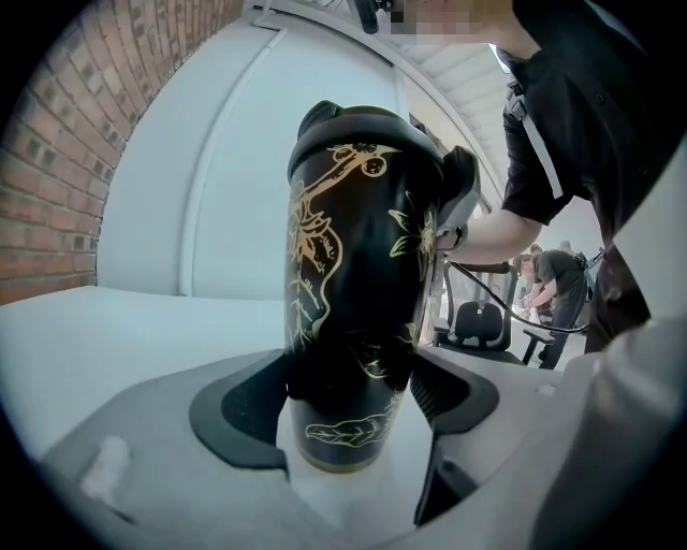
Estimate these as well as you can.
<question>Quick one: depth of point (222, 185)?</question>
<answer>roughly 0.431 m</answer>
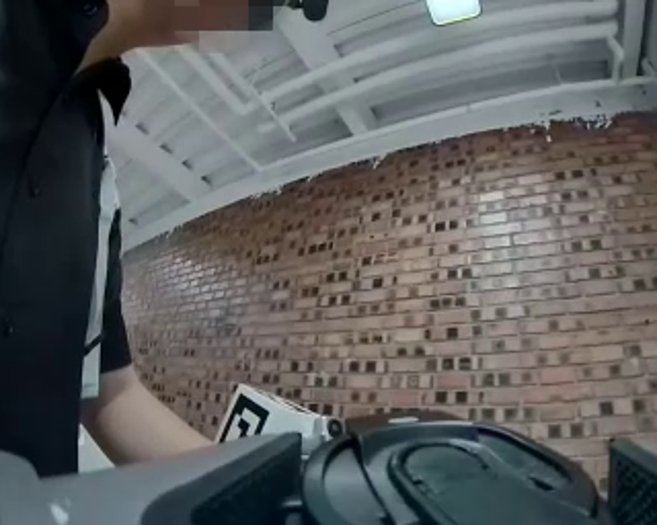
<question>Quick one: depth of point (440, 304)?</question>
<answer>roughly 1.123 m</answer>
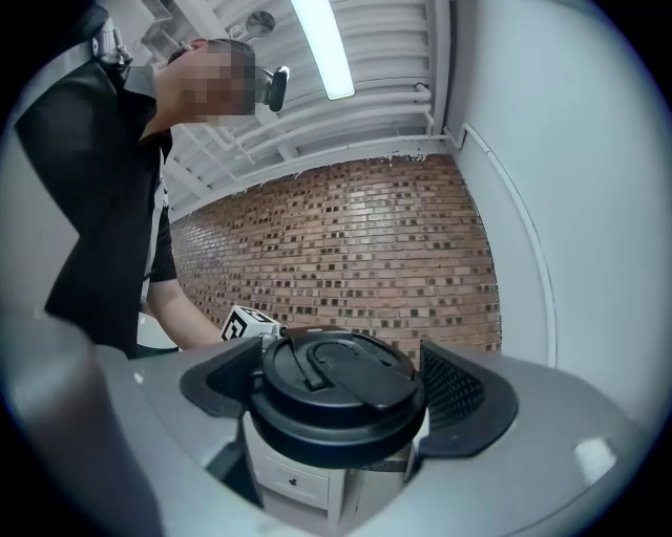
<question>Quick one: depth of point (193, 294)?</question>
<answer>roughly 1.405 m</answer>
